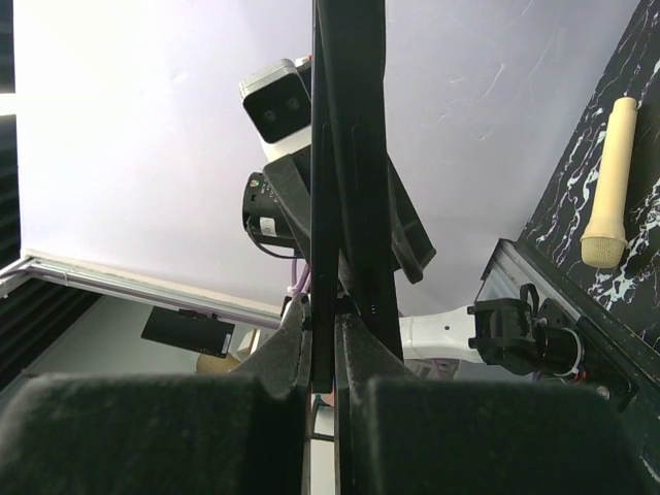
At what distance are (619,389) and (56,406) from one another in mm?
573

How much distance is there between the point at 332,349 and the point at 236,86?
27.37 inches

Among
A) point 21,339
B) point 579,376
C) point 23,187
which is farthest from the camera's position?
point 21,339

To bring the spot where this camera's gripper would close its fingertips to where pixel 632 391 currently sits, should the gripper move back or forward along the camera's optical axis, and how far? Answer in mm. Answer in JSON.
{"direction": "forward", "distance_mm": 296}

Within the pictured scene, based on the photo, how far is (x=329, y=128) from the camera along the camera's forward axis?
0.097 meters

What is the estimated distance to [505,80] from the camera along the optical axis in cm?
68.4

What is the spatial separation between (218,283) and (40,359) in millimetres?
3132

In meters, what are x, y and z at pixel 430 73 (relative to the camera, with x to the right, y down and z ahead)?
(0.170, -0.302, 0.683)

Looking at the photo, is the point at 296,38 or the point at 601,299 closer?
the point at 601,299

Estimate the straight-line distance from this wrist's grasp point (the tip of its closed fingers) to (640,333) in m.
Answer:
0.473

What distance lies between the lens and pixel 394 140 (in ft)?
2.395

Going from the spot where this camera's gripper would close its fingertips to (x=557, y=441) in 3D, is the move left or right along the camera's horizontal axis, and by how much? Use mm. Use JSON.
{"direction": "right", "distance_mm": 19}

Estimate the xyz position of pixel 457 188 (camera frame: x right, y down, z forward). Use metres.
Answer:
(0.239, -0.120, 0.763)

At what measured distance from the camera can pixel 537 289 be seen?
2.163ft

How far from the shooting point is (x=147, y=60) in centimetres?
68.1

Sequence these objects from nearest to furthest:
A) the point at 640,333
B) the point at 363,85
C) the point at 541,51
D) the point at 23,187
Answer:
the point at 363,85 < the point at 640,333 < the point at 541,51 < the point at 23,187

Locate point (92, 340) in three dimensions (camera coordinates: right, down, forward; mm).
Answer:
(-1998, 748, 3359)

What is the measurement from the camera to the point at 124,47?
2.210 ft

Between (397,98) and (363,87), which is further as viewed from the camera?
(397,98)

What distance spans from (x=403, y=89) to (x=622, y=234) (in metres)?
0.402

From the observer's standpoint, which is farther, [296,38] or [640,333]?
[296,38]

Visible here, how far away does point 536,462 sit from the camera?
30mm

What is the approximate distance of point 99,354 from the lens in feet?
10.729

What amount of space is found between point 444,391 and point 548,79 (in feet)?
2.632

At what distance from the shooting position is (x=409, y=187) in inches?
30.11

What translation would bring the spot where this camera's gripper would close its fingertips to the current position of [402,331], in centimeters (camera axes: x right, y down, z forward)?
(9.9, 8.8, 39.8)

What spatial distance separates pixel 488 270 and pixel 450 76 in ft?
1.265
